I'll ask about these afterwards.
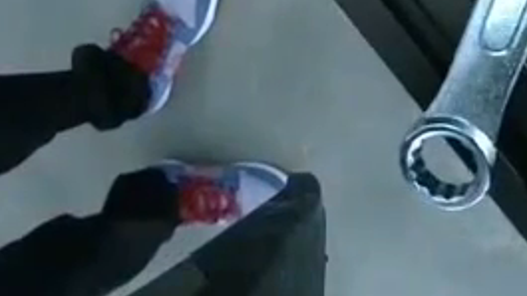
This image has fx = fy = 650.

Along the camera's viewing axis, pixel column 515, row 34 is 0.09 m out.
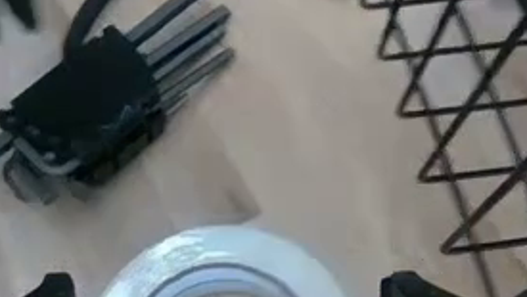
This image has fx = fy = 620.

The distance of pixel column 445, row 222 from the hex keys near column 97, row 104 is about 0.18 m.
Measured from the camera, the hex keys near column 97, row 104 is 0.31 m away.
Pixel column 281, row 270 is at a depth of 0.27 m.
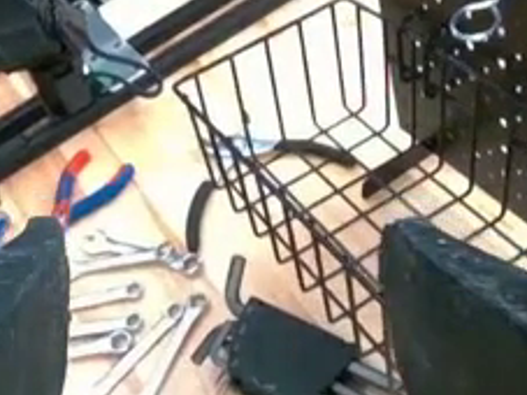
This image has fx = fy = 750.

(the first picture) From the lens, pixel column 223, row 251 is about 0.08 m away.
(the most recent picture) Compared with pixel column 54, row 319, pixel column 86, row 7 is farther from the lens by 0.79 m.
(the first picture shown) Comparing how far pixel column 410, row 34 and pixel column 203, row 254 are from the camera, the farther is pixel column 410, row 34.
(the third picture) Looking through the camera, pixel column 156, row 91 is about 0.78 m away.
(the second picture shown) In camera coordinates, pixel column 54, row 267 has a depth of 0.30 m.
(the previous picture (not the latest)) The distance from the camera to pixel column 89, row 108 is 0.31 m.
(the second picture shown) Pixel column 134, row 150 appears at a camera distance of 0.33 m.
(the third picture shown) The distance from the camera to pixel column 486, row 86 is 0.51 m.
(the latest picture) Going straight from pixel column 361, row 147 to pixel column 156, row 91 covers 0.23 m.
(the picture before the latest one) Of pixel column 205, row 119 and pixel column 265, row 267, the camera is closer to pixel column 265, row 267.
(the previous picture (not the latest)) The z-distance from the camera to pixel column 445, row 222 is 0.31 m.
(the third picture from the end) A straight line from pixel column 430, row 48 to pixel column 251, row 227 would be 0.04 m long.
